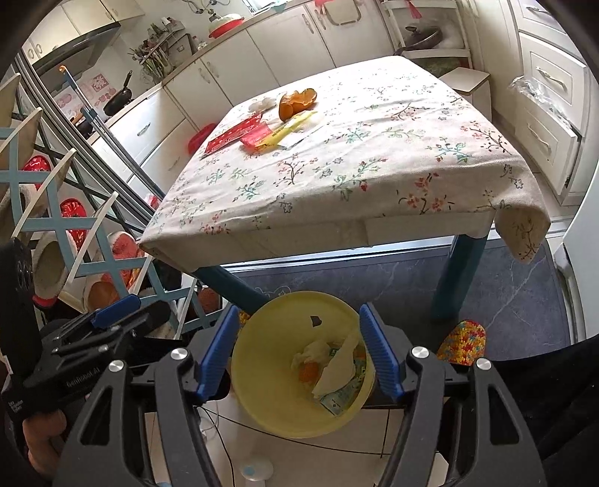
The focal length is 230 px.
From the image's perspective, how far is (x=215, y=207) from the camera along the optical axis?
0.812 ft

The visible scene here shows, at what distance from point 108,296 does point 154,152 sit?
3.604 feet

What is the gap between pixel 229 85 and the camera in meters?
1.169

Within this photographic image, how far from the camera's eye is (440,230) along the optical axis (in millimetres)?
202

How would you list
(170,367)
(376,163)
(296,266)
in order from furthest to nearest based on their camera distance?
(296,266) → (376,163) → (170,367)

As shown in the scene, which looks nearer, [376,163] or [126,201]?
[376,163]

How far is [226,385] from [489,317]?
59.8 cm

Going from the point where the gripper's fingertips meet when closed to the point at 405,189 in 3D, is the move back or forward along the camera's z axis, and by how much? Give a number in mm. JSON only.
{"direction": "forward", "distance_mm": 27}

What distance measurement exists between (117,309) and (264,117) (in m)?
0.409

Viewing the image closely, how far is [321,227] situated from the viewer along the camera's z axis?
21.2 centimetres

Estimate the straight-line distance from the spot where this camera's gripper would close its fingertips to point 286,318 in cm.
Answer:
28.1

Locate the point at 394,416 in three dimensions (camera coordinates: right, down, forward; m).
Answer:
(0.203, 0.354, 0.371)

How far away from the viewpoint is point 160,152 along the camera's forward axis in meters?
1.188

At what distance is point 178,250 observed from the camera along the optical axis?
0.967 ft

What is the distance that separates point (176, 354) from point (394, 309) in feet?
1.725

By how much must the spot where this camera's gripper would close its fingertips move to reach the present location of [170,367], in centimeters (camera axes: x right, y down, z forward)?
(-4.6, 0.4, -6.5)

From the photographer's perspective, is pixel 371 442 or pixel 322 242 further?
pixel 371 442

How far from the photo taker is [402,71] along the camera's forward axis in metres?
0.295

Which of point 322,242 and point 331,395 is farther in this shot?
point 331,395

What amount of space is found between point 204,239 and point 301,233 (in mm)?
111

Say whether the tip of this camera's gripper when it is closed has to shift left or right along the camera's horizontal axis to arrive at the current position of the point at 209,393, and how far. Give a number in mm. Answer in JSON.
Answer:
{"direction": "left", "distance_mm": 33}

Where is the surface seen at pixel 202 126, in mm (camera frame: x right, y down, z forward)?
(-732, -940, 1451)

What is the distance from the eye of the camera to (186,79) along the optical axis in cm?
110.3

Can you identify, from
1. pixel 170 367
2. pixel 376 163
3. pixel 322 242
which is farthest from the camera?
pixel 322 242

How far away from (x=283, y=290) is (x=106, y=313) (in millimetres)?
540

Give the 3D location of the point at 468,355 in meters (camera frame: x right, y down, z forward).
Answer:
(0.324, 0.199, 0.318)

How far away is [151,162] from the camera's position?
1124mm
